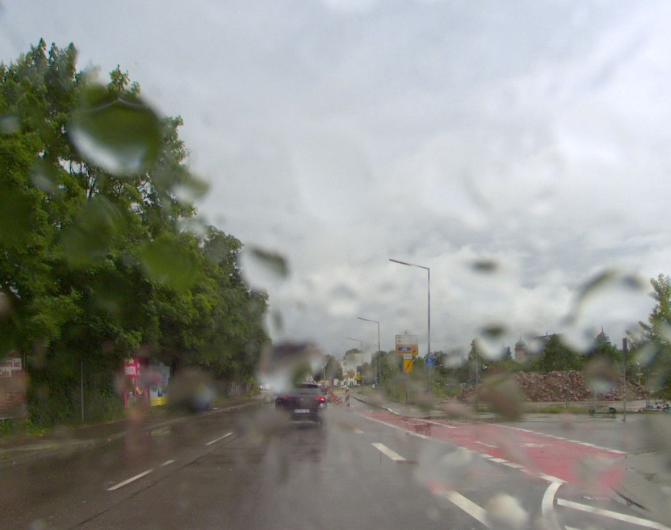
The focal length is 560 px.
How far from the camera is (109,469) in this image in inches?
373

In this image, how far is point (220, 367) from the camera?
46.3 meters

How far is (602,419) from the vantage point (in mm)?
21542

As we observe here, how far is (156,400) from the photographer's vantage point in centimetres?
2864

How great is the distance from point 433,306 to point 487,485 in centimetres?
3266

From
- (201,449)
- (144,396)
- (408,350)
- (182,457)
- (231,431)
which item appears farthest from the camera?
(408,350)

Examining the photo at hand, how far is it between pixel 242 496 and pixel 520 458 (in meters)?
5.77

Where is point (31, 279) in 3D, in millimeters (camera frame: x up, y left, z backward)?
(-384, 7830, -14222)

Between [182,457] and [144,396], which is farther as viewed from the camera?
[144,396]

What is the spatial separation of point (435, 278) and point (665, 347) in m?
16.4

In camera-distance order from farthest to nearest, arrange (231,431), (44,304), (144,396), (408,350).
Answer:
1. (408,350)
2. (144,396)
3. (231,431)
4. (44,304)

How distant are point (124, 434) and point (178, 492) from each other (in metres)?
10.7

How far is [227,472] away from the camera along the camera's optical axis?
8761mm

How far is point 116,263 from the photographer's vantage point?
1769 centimetres

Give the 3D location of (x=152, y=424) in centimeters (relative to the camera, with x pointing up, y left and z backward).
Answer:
(-589, 690, -2007)

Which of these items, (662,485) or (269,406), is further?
(269,406)

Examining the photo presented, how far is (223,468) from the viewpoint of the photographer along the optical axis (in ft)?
30.2

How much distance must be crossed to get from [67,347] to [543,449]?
14.3 m

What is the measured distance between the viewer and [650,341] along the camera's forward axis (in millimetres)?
27105

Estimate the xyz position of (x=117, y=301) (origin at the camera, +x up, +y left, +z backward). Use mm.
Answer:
(-1127, 6778, -17161)

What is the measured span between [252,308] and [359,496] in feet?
142

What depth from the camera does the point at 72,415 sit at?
1884 cm

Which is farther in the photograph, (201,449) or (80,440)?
(80,440)
